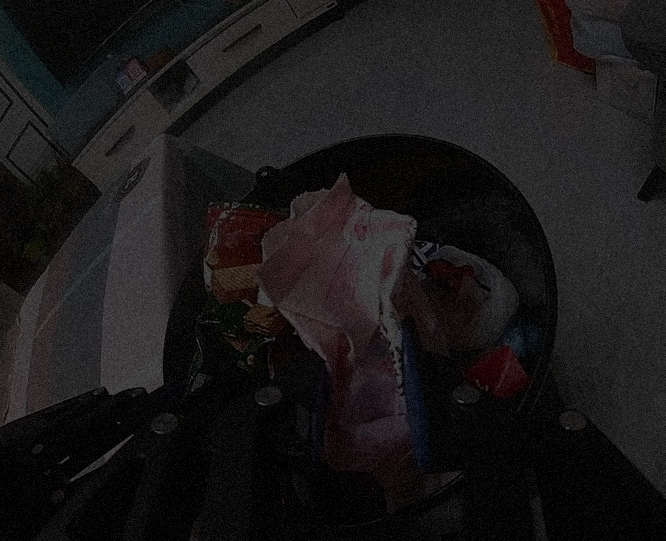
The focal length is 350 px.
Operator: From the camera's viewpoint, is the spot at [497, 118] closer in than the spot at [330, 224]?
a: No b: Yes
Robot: a: No
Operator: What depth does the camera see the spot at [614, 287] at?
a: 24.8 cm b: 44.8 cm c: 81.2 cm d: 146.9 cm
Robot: b: 44.8 cm
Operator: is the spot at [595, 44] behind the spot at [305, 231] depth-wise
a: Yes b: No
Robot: a: Yes
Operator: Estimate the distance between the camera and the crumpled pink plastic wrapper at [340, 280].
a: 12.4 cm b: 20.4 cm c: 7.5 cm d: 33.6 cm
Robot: a: 12.4 cm
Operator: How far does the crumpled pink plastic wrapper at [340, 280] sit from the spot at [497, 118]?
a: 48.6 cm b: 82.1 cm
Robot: b: 82.1 cm
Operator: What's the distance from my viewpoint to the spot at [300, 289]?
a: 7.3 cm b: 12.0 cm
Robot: b: 12.0 cm
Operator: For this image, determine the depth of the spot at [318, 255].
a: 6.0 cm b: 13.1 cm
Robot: b: 13.1 cm
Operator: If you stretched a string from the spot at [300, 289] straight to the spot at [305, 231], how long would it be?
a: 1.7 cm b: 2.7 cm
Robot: b: 2.7 cm
